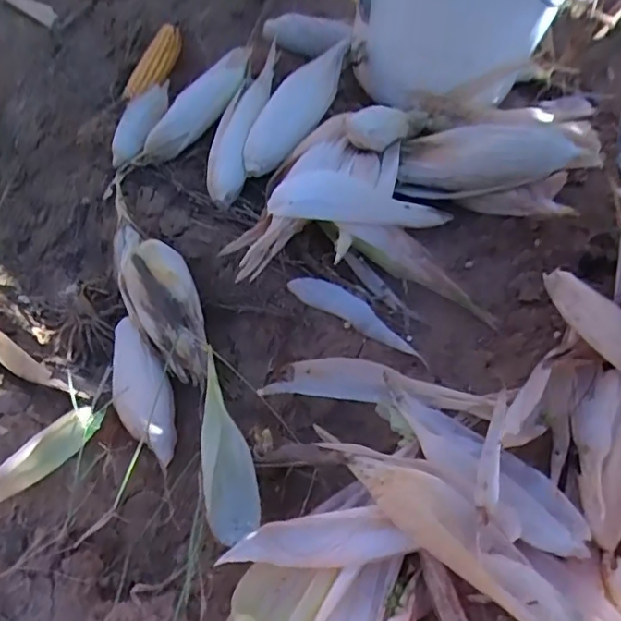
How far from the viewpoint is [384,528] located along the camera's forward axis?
0.507 m

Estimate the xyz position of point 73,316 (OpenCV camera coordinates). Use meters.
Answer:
(-0.273, 0.007, 0.659)

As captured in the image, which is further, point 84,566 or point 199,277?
point 199,277

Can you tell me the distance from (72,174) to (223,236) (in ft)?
0.846

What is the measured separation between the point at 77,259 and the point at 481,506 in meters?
0.567

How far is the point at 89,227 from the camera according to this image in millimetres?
753

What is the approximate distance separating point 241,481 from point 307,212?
0.930 feet

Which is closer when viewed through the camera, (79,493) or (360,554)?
(360,554)

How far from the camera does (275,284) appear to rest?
65.4 cm

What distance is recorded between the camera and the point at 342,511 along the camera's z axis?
530 millimetres

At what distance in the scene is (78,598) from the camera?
52.4 cm

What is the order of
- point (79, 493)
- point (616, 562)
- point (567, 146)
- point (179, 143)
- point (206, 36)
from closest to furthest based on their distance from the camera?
point (616, 562) < point (79, 493) < point (567, 146) < point (179, 143) < point (206, 36)

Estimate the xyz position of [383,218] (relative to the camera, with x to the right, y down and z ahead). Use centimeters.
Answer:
(7.7, -9.8, 60.9)

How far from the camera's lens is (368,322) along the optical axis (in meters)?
0.619

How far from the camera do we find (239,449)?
56.7 cm

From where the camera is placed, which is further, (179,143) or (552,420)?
(179,143)

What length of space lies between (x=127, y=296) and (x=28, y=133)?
0.324 m

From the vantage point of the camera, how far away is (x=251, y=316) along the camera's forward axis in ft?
2.149

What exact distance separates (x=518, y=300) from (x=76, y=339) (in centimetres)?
51.1

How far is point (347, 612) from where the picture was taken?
491 millimetres

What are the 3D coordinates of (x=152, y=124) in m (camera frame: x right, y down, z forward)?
(-0.213, -0.251, 0.771)

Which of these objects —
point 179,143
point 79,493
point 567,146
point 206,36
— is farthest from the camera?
point 206,36

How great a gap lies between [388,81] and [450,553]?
558mm
